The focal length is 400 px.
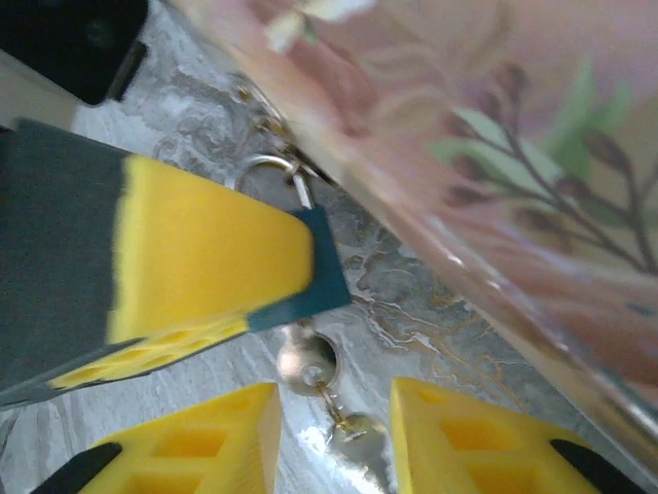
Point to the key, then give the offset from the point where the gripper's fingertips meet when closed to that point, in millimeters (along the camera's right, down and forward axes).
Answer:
(355,442), offset (9, 42, 65)

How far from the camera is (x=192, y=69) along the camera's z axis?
0.961 feet

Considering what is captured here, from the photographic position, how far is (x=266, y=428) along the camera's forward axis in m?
0.082

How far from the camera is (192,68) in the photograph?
0.293m

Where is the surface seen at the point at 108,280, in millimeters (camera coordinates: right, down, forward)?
(-40, 6, 72)

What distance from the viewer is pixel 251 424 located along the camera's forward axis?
0.071m

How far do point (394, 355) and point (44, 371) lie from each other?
117mm

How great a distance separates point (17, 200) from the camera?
0.266 ft

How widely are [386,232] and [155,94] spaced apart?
24.2cm

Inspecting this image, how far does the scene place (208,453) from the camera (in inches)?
2.88

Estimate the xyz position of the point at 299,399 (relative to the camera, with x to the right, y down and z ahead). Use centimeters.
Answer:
(-1.4, 6.7, 17.7)

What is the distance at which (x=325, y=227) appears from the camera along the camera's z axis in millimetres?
91

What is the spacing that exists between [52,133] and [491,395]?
14.5cm

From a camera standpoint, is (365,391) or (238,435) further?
(365,391)

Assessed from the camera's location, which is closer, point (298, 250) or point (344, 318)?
point (298, 250)

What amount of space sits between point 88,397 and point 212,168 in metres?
0.174

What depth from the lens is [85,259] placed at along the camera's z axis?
0.074 metres

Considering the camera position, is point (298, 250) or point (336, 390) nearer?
point (298, 250)
